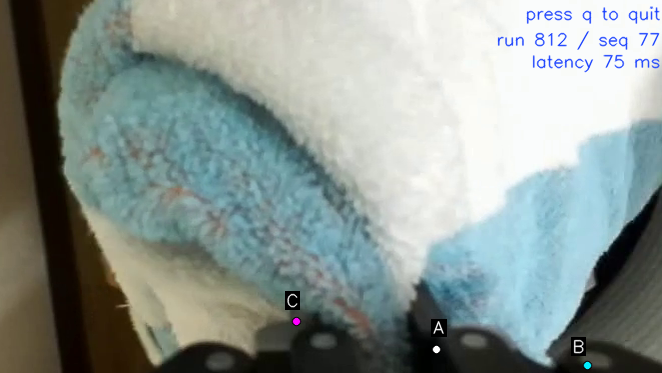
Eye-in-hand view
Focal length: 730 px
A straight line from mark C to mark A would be 3 cm long.
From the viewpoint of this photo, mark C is 14 cm away.
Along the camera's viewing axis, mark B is 13 cm out.
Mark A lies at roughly 13 cm from the camera.
